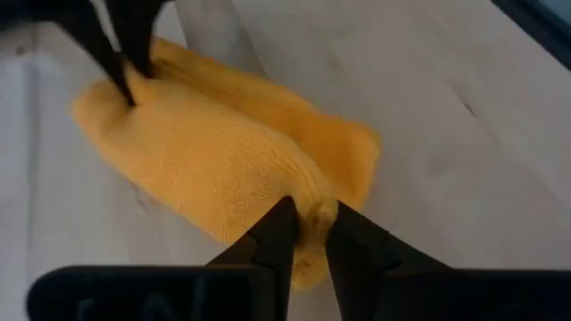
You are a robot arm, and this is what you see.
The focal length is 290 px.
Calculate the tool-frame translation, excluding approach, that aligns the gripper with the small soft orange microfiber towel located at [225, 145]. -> Left 3.7cm, up 2.0cm
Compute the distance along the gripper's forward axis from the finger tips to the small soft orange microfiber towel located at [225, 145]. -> Roughly 2.3cm
